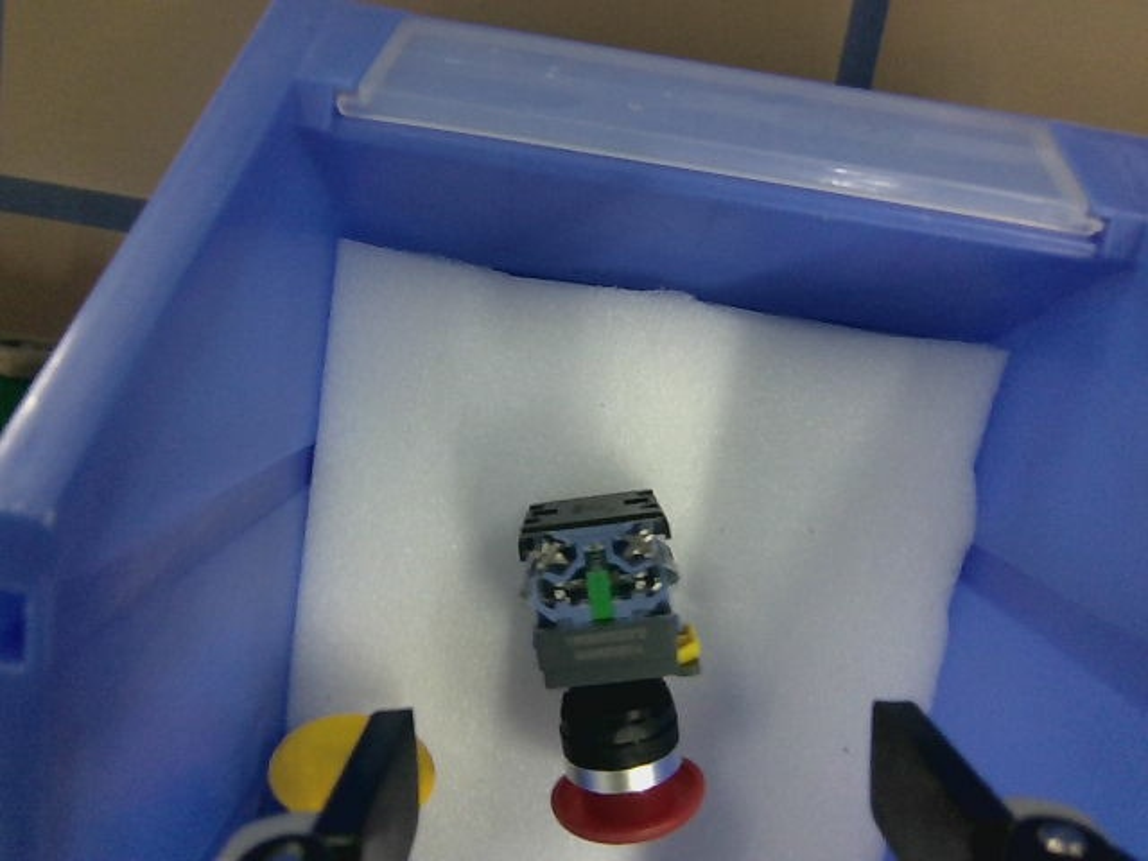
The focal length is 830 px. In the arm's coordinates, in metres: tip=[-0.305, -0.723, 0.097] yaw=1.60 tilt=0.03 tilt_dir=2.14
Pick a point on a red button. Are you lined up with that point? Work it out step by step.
Red button: pixel (608, 689)
Spot straight below the gripper: (629, 681)
Offset right in the image ≈ -0.004 m
Offset up in the image ≈ -0.004 m
Image right, in the arm's axes = (cos(yaw), sin(yaw)) = (cos(1.60), sin(1.60)) = (-0.029, 1.000)
Image up, in the arm's axes = (-sin(yaw), cos(yaw)) = (-1.000, -0.029)
Move = offset right × image right + offset up × image up = -0.004 × (-0.029, 1.000) + (-0.004) × (-1.000, -0.029) = (0.004, -0.004) m
New position = tip + move = (-0.305, -0.723) + (0.004, -0.004) = (-0.301, -0.727) m
Length of the move = √(0.004² + (-0.004)²) = 0.006 m
Lined up (within 0.02 m)? 0.006 < 0.02, so yes
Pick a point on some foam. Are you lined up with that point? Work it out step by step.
Foam: pixel (754, 467)
Spot straight below the gripper: (629, 681)
Offset right in the image ≈ 0.035 m
Offset up in the image ≈ 0.044 m
Image right, in the arm's axes = (cos(yaw), sin(yaw)) = (cos(1.60), sin(1.60)) = (-0.029, 1.000)
Image up, in the arm's axes = (-sin(yaw), cos(yaw)) = (-1.000, -0.029)
Move = offset right × image right + offset up × image up = 0.035 × (-0.029, 1.000) + 0.044 × (-1.000, -0.029) = (-0.045, 0.034) m
New position = tip + move = (-0.305, -0.723) + (-0.045, 0.034) = (-0.350, -0.689) m
Length of the move = √((-0.045)² + 0.034²) = 0.056 m
Lined up (within 0.02 m)? 0.056 ≥ 0.02, so no
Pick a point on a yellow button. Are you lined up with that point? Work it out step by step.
Yellow button: pixel (320, 759)
Spot straight below the gripper: (629, 681)
Offset right in the image ≈ -0.072 m
Offset up in the image ≈ -0.019 m
Image right, in the arm's axes = (cos(yaw), sin(yaw)) = (cos(1.60), sin(1.60)) = (-0.029, 1.000)
Image up, in the arm's axes = (-sin(yaw), cos(yaw)) = (-1.000, -0.029)
Move = offset right × image right + offset up × image up = -0.072 × (-0.029, 1.000) + (-0.019) × (-1.000, -0.029) = (0.021, -0.071) m
New position = tip + move = (-0.305, -0.723) + (0.021, -0.071) = (-0.284, -0.794) m
Length of the move = √(0.021² + (-0.071)²) = 0.074 m
Lined up (within 0.02 m)? 0.074 ≥ 0.02, so no
